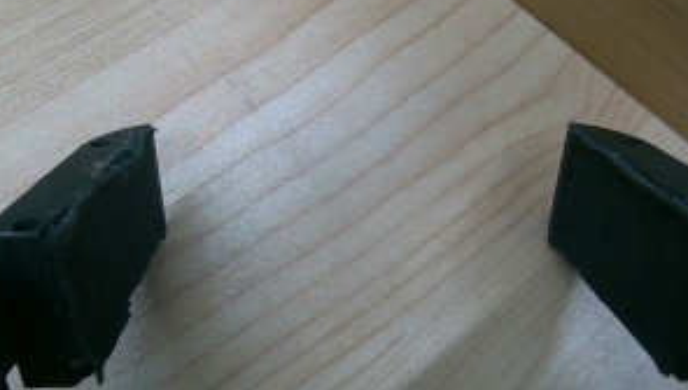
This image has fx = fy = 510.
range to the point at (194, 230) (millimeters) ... 100
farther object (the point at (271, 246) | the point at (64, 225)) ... point at (271, 246)
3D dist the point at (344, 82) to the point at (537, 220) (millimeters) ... 51
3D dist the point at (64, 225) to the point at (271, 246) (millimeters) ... 44
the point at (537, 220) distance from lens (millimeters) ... 104
